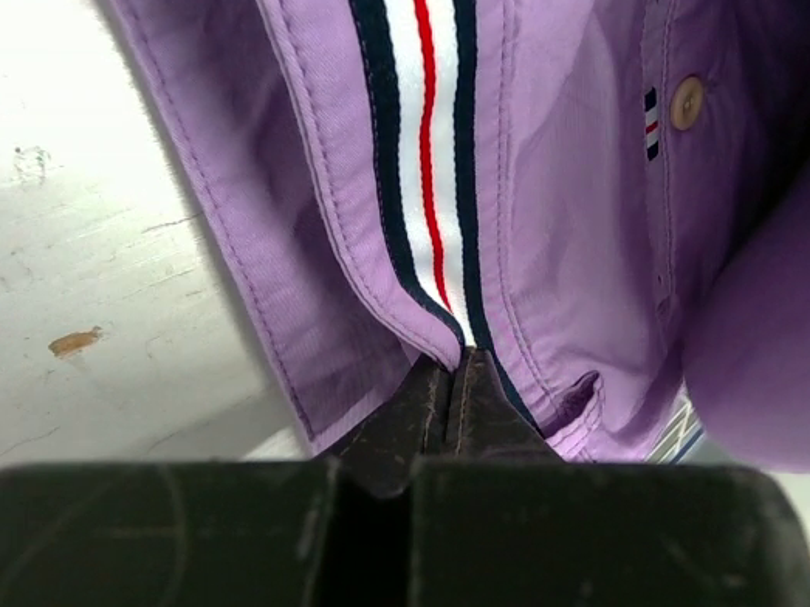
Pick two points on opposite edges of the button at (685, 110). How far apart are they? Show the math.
Real span ≈ 1.5 cm
Endpoints: (680, 130), (694, 76)
Apparent span = √((694 - 680)² + (130 - 76)²) = 56 px
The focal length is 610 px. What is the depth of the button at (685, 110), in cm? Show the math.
Depth = focal length · real span / apparent span = 610 · 1.5 / 56 = 16.3 cm
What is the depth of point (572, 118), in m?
0.141
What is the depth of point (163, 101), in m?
0.087
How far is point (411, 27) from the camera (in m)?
0.088
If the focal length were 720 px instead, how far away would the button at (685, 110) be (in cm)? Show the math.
Depth = focal length · real span / apparent span = 720 · 1.5 / 56 = 19.3 cm
